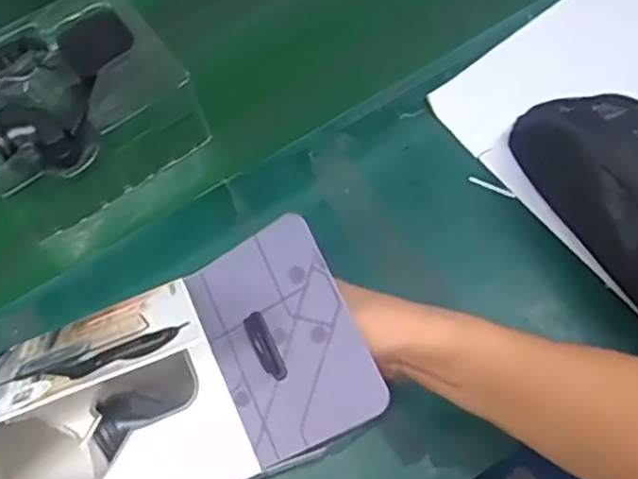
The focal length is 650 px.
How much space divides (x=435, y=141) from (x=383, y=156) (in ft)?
0.170

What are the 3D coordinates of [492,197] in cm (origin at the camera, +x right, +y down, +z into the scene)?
(16.1, -3.7, 63.2)

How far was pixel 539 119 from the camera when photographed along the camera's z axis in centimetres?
60.0

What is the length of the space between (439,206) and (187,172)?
24.4 cm

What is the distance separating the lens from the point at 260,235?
46.1cm

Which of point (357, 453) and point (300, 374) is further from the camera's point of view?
point (357, 453)

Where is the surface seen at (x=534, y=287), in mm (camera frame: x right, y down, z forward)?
(192, 45, 598)

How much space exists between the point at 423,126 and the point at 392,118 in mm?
31

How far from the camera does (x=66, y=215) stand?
0.599m

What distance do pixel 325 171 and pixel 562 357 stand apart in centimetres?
28.7

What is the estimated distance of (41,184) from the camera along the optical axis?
23.08 inches

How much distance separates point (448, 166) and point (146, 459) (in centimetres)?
38.1

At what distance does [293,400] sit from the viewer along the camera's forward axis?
0.430 metres

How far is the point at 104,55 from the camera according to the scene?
0.588m

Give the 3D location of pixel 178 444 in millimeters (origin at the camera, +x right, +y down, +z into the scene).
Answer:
(-98, 143, 441)

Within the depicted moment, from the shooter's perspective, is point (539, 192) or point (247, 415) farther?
point (539, 192)

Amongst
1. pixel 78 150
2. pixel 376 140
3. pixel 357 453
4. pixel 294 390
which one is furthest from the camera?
pixel 376 140

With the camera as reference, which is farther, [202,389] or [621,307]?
[621,307]

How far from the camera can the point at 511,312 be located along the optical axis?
0.588 m

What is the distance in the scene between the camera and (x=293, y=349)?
1.431ft

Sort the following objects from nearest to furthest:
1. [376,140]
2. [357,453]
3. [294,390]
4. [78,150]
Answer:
[294,390]
[357,453]
[78,150]
[376,140]

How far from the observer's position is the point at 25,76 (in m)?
0.589

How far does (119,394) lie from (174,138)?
0.258 meters
